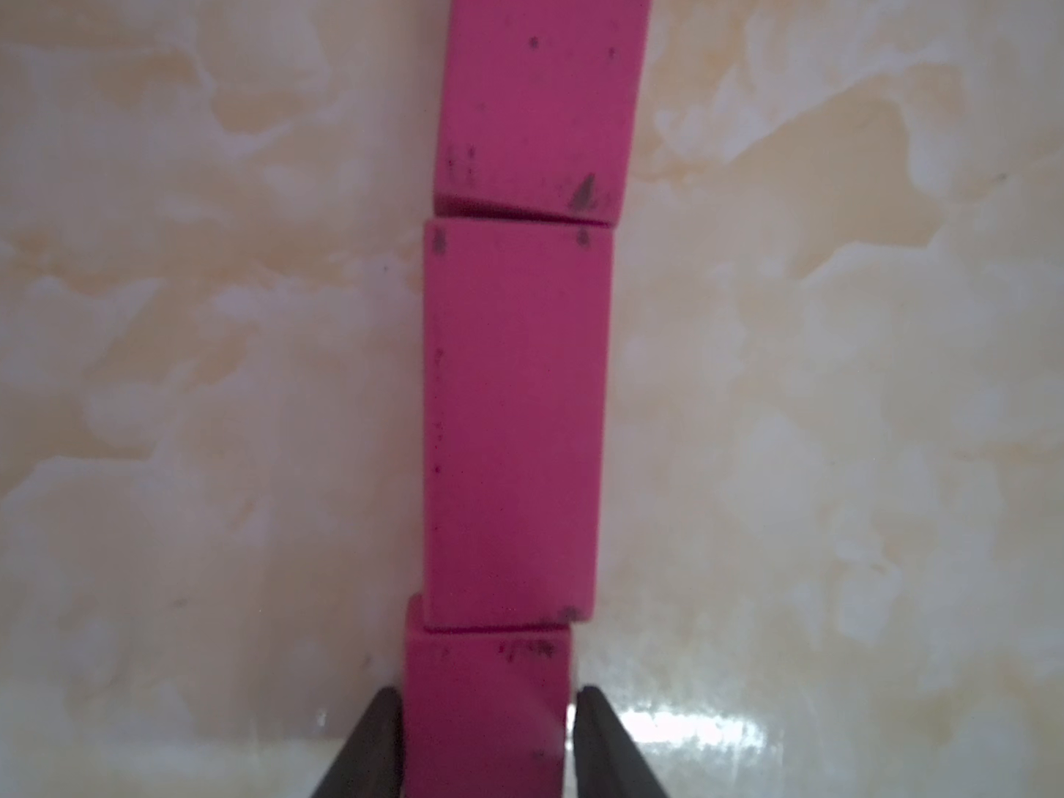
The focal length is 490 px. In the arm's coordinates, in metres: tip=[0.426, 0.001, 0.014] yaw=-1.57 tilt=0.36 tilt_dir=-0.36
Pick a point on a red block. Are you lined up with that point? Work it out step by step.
Red block: pixel (483, 683)
Going straight down, the gripper lands at: (491, 710)
Error right in the picture ≈ -0.004 m
Error up in the picture ≈ 0.015 m
Picture right, in the arm's axes = (cos(yaw), sin(yaw)) = (cos(-1.57), sin(-1.57)) = (0.001, -1.000)
Picture up, in the arm's axes = (-sin(yaw), cos(yaw)) = (1.000, 0.001)
Move = error right × picture right + error up × picture up = -0.004 × (0.001, -1.000) + 0.015 × (1.000, 0.001) = (0.015, 0.004) m
Goal = tip + move = (0.426, 0.001) + (0.015, 0.004) = (0.441, 0.005) m
Length of the move = √(0.015² + 0.004²) = 0.016 m
Lined up (within 0.02 m)? 0.016 < 0.02, so yes
